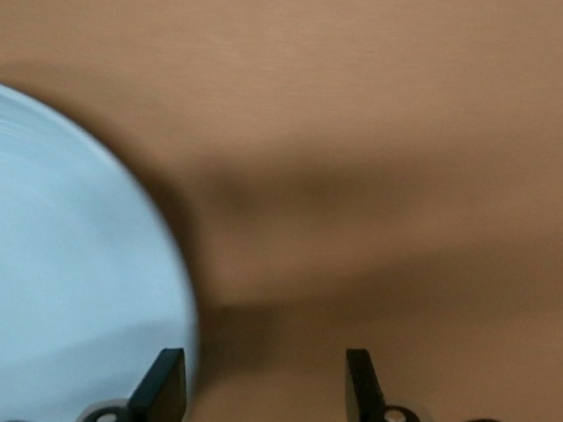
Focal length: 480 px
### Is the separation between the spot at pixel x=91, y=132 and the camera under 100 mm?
no

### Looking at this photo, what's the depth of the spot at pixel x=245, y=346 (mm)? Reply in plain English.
I'd estimate 209 mm.

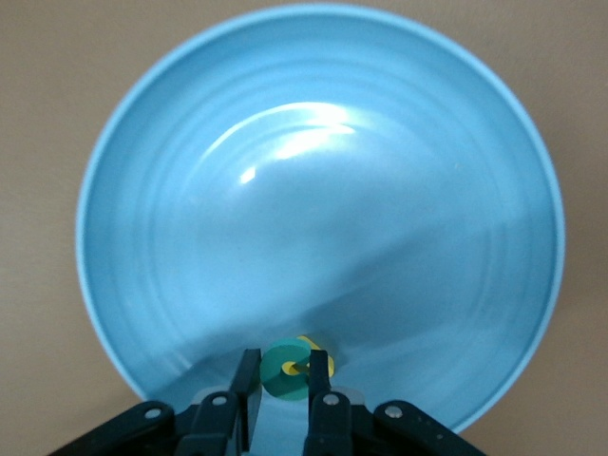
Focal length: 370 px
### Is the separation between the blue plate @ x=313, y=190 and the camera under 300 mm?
yes

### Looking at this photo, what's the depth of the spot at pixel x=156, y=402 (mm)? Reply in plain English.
I'd estimate 114 mm.

